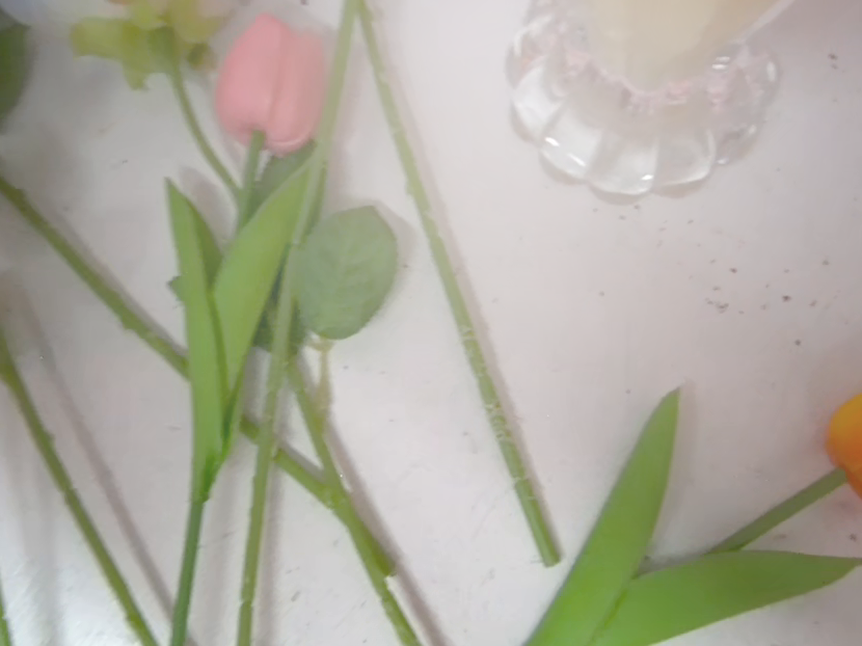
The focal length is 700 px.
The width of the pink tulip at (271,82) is 38 mm.
